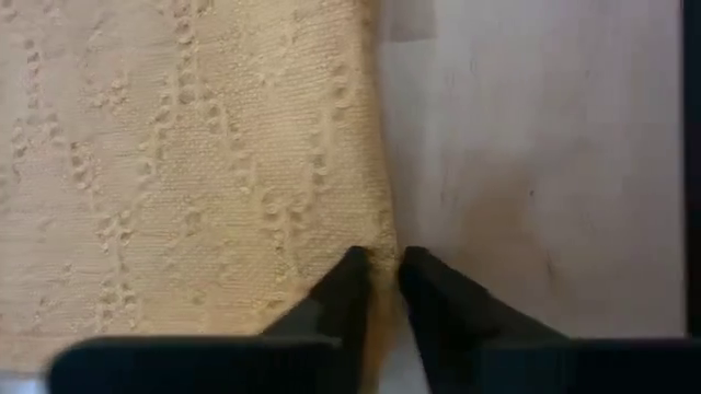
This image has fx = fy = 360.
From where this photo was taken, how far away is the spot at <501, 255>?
About 10 cm
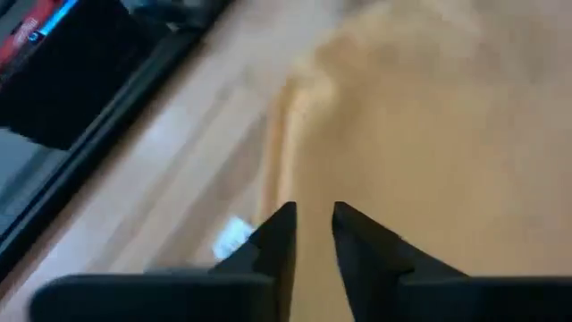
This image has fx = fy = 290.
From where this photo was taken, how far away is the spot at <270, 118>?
About 27 cm
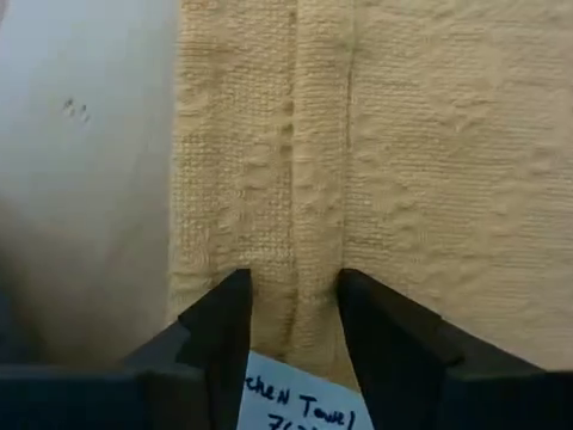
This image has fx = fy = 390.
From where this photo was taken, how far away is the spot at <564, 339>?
About 12 cm
